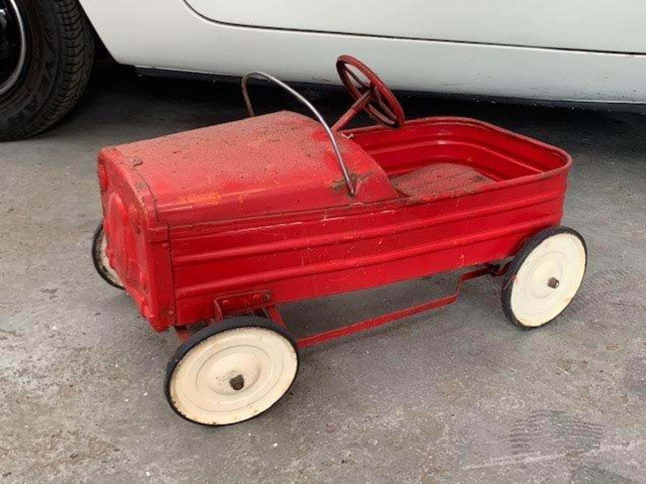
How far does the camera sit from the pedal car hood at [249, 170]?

The camera is 68.3 in from the pedal car hood at [249, 170].

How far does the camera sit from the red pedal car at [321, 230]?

The camera is 68.0 in from the red pedal car at [321, 230].

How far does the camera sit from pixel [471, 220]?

The camera is 72.7 in from pixel [471, 220].

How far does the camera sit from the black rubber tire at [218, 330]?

The camera is 65.0 in from the black rubber tire at [218, 330].

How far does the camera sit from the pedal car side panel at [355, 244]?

The camera is 69.6 in from the pedal car side panel at [355, 244].

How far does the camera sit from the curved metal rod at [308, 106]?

The camera is 69.1 in from the curved metal rod at [308, 106].

